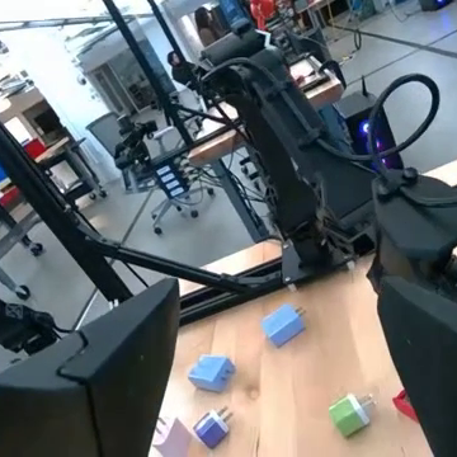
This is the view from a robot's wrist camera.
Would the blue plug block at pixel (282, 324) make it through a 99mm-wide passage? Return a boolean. true
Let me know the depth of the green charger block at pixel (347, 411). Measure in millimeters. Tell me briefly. I'd estimate 442mm.
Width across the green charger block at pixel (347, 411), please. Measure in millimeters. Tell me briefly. Best guess: 35mm.
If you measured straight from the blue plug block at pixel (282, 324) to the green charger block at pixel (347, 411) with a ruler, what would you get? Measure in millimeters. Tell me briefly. It's about 187mm.
